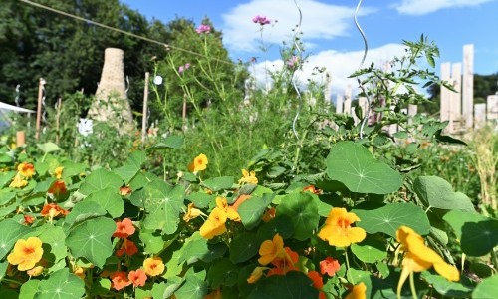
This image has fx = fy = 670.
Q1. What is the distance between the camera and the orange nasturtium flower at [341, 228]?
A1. 80.8 cm.

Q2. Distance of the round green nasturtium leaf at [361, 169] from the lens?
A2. 84.1 cm.

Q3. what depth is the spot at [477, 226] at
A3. 80.1 cm.

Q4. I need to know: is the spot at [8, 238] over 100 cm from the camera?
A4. Nope.

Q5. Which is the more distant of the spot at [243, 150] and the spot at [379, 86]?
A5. The spot at [243, 150].

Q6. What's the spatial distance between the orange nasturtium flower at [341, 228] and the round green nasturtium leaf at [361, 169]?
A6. 8.3 cm.

